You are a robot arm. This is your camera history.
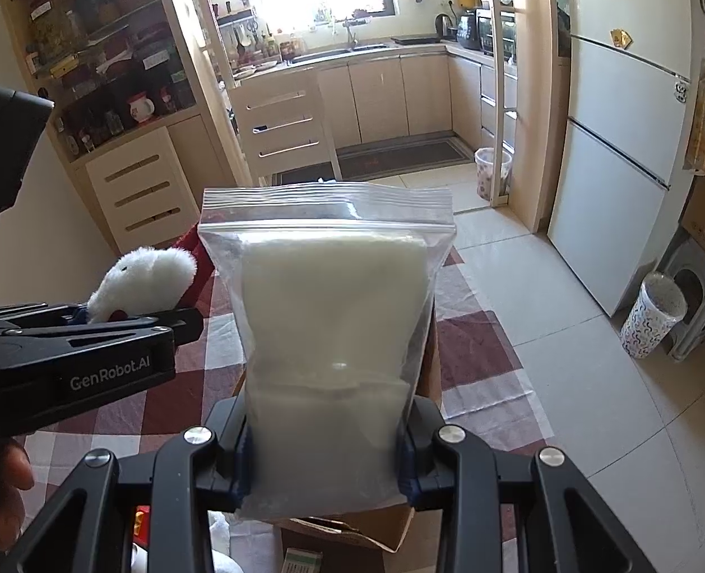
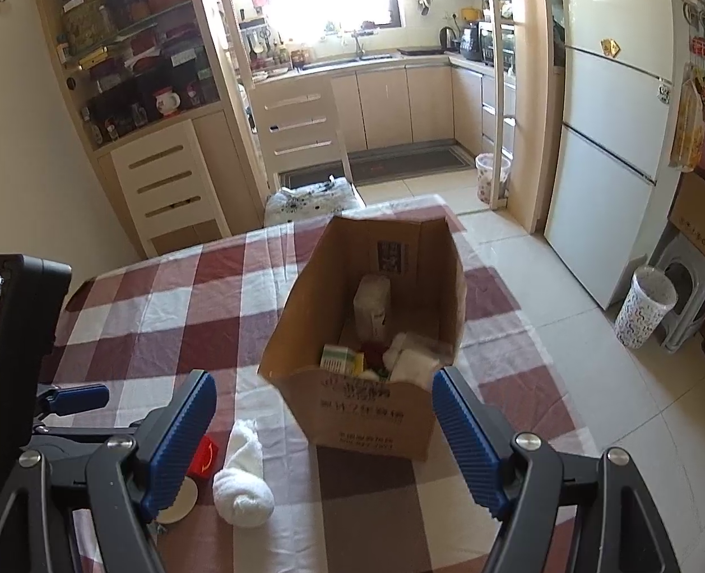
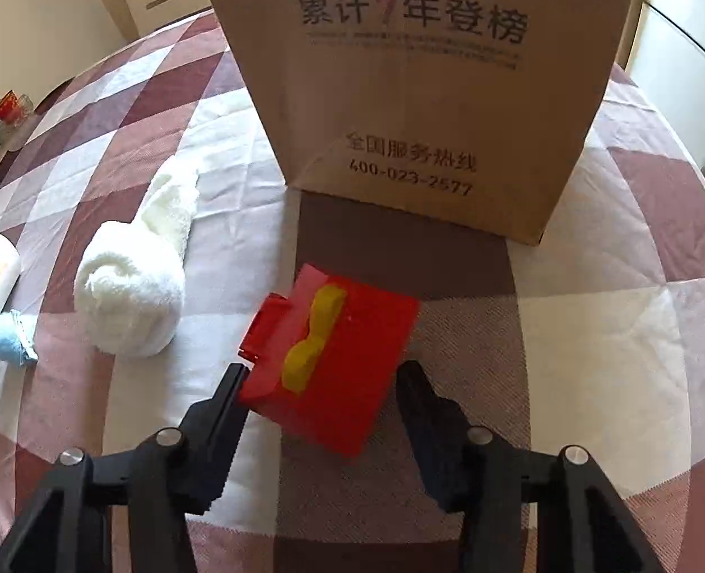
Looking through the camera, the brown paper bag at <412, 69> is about 95 millimetres away.
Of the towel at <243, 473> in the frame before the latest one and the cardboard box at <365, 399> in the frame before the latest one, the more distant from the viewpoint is the towel.
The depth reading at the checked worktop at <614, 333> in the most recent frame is 127 millimetres.
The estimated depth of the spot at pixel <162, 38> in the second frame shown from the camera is 991 millimetres.
